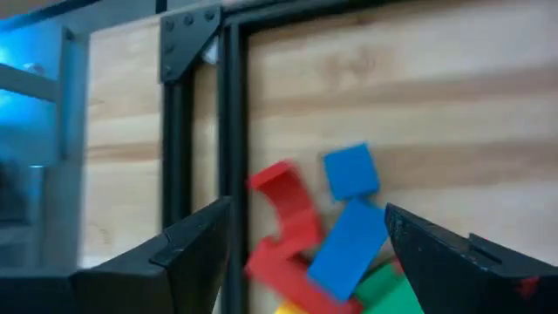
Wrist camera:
Width of the blue cube please. [millimeters] Digits only.
Answer:
32
What is the true 3D distance from the red block at pixel x=283, y=196 to the blue cube at pixel x=350, y=170 in millimeters? Digits only.
Answer:
53
Say the depth of the blue cube. [millimeters] Digits only.
Answer:
187
